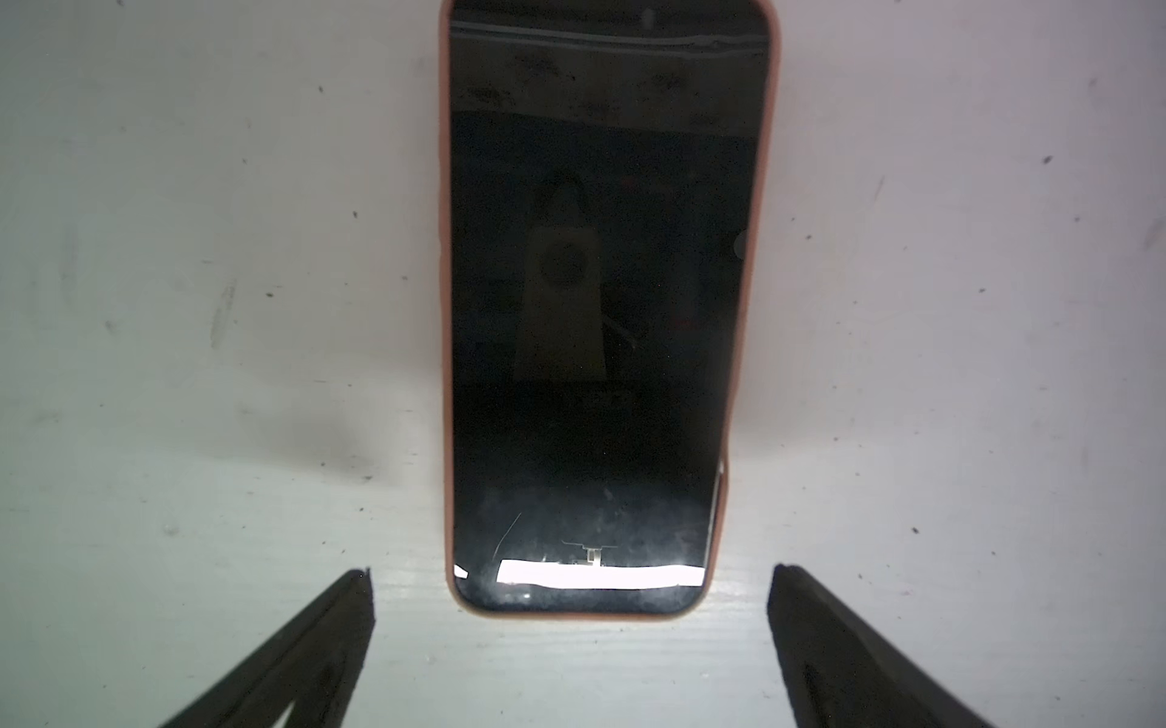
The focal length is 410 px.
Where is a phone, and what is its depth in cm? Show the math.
Pixel: (605, 102)
Opposite edges: (443, 307), (743, 307)
Apparent size = 743 - 443 = 300 px
Actual size: about 7.3 cm
Distance = focal length * actual size / apparent size = 410 * 7.3 / 300 = 10.0 cm
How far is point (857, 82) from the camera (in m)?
0.10
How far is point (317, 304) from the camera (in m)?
0.11
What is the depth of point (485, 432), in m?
0.10
